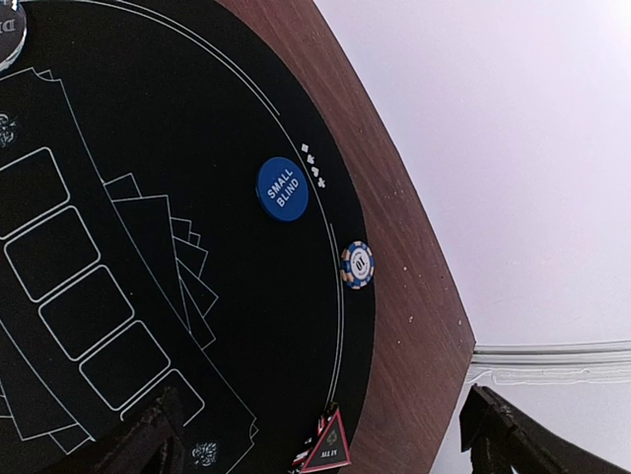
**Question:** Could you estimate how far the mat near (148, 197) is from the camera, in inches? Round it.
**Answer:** 7 inches

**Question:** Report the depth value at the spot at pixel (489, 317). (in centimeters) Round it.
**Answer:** 50 centimeters

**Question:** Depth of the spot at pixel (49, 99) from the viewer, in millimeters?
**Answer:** 131 millimeters

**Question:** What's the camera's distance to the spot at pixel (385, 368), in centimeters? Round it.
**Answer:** 32 centimeters

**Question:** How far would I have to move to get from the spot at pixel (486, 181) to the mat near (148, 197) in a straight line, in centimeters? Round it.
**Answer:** 36 centimeters

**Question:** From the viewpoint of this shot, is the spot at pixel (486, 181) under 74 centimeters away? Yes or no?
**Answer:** Yes

